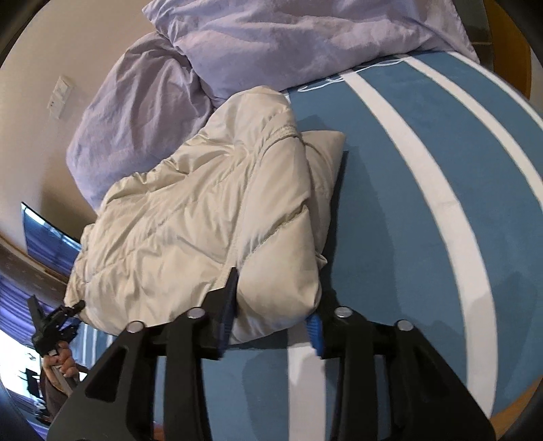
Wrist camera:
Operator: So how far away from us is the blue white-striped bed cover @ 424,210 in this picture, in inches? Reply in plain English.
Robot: The blue white-striped bed cover @ 424,210 is at a depth of 5.4 in.
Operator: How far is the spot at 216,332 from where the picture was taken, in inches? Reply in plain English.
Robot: In this image, the depth of the spot at 216,332 is roughly 2.7 in.
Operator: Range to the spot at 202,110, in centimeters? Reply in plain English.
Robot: From where the picture was taken, the spot at 202,110 is about 39.8 cm away.
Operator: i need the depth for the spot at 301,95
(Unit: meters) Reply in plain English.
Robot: Measured from the camera, the spot at 301,95 is 0.312 m away.
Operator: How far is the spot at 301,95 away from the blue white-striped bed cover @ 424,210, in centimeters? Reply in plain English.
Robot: The distance of the spot at 301,95 from the blue white-striped bed cover @ 424,210 is about 27.9 cm.
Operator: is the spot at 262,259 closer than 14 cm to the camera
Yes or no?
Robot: Yes.
